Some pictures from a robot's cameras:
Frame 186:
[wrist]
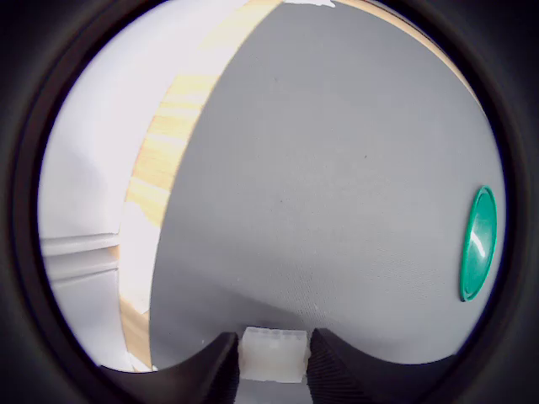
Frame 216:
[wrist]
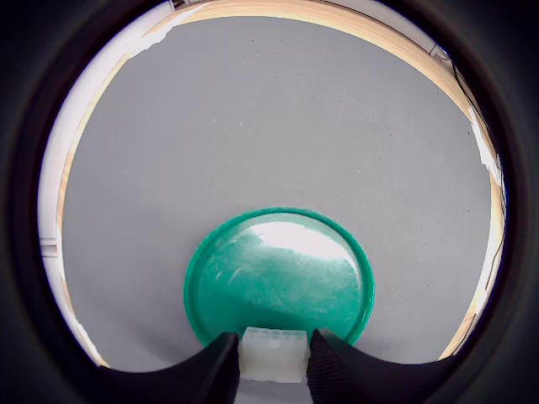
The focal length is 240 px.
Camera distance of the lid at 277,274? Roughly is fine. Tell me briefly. Maybe 10 cm.
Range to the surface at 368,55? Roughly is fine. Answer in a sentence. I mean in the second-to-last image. Its depth is about 10 cm.
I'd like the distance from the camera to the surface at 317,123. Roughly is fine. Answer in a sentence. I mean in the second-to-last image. I'd say 10 cm.
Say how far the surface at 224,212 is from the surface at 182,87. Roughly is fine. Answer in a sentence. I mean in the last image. My estimate is 8 cm.
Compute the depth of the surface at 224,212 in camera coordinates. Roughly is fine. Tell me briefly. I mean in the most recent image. 11 cm from the camera.
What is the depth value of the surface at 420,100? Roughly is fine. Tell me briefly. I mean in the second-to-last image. 9 cm from the camera.
